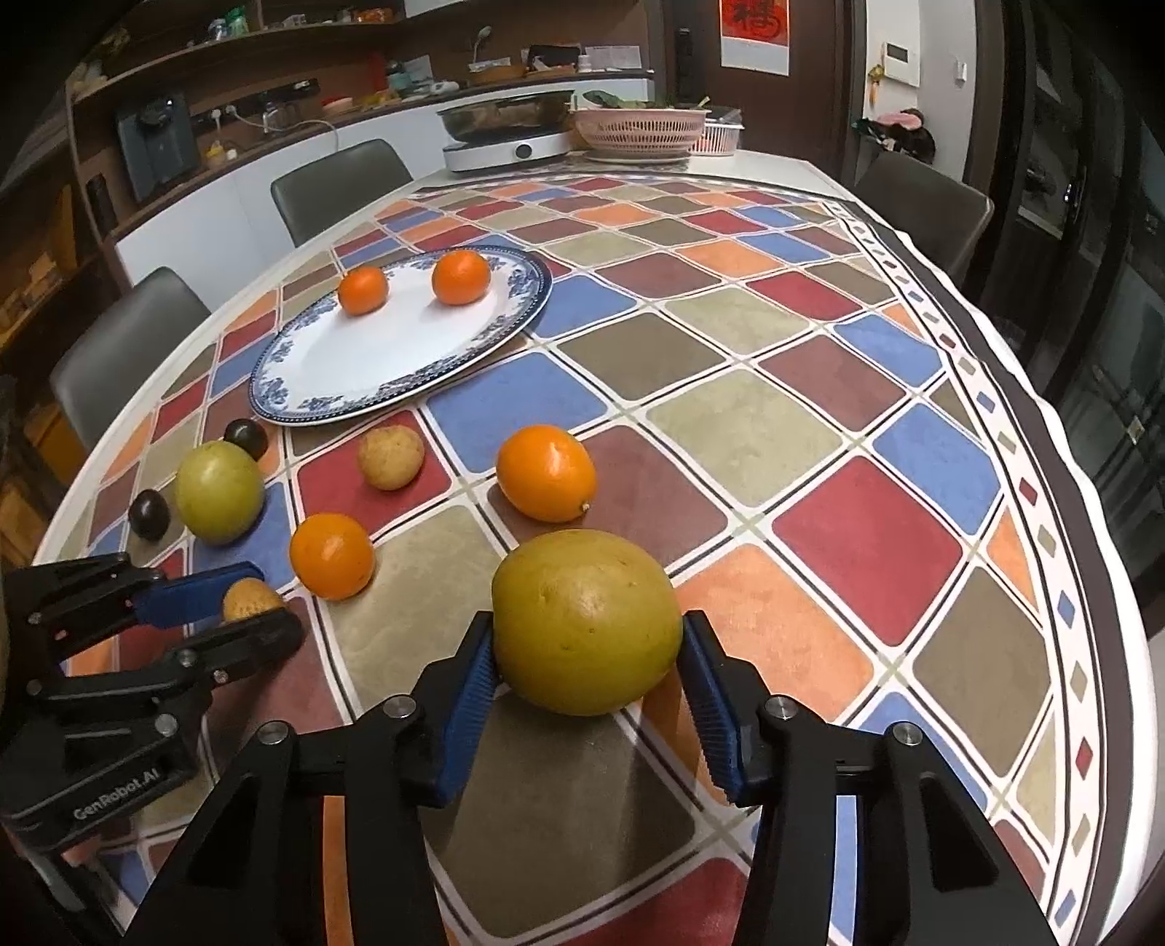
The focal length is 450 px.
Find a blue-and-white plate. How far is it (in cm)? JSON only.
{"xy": [333, 366], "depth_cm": 24.3}
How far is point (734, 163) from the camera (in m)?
0.644
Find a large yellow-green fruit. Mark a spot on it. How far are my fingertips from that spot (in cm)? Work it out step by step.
Where the fingertips would meet: at (593, 625), depth ≈ 12.9 cm
Large yellow-green fruit: at (588, 632), depth ≈ 9.3 cm
Forward = object depth - fingertip depth = 9.3 - 12.9 = -3.6 cm
Right of the fingertips ≈ -0.1 cm
Down from the fingertips ≈ -0.9 cm
Straight-line distance = √(forward² + right² + down²) = √((-3.6)² + (-0.1)² + (-0.9)²) = 3.7 cm
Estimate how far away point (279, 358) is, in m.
0.251
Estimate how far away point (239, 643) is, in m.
0.107
